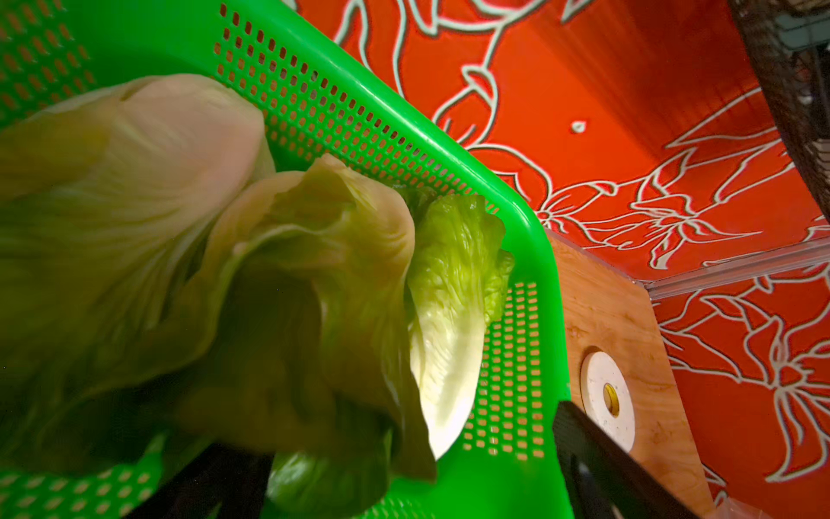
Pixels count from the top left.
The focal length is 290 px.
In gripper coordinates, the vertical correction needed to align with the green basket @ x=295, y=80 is 10cm up.
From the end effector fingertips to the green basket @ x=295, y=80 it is 21cm.
